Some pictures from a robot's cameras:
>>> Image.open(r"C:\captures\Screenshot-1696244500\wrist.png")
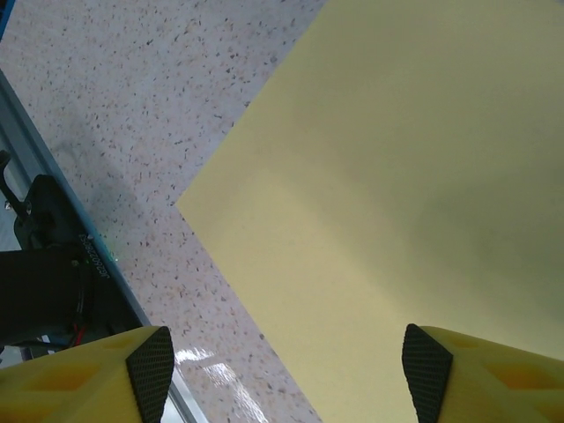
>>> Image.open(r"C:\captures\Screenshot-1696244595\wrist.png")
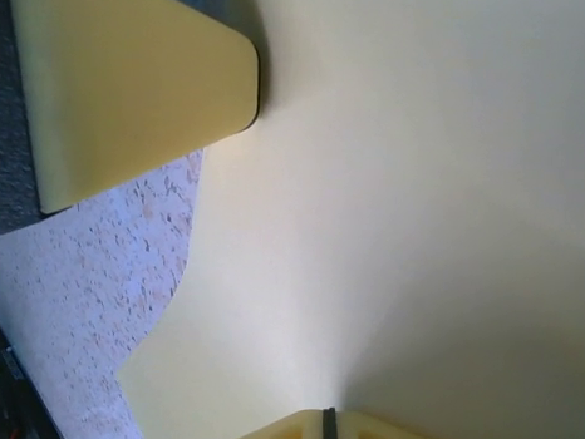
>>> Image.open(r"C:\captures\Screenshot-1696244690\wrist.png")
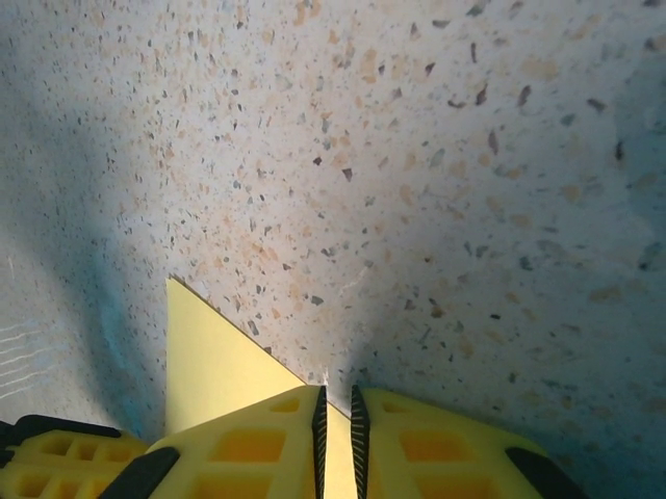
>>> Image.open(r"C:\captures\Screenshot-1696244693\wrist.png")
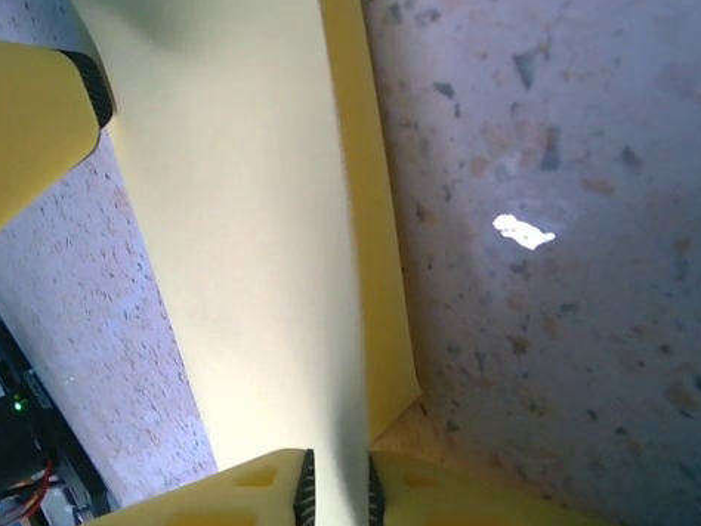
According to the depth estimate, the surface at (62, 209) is 20.5 cm from the camera.
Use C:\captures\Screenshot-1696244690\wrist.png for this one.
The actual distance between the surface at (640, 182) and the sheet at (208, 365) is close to 12.6 cm.
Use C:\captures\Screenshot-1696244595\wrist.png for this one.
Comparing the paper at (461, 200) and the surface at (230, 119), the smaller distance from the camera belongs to the paper at (461, 200).
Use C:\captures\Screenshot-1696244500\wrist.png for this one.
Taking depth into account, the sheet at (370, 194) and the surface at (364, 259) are 3.0 cm apart.
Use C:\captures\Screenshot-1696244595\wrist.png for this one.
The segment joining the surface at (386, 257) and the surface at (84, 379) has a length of 21.4 cm.
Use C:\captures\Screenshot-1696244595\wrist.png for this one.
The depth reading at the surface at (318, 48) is 8.0 cm.
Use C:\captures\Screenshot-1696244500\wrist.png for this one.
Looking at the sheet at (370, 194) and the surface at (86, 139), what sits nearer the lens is the sheet at (370, 194).
